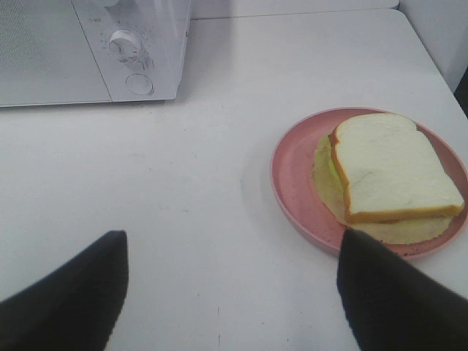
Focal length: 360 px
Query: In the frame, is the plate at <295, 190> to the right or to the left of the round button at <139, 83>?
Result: right
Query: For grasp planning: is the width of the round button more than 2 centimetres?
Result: Yes.
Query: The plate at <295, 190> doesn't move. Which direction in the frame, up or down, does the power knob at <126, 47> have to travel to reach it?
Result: down
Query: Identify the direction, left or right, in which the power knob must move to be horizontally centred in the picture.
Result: right
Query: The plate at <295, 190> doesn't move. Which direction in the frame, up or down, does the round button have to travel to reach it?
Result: down
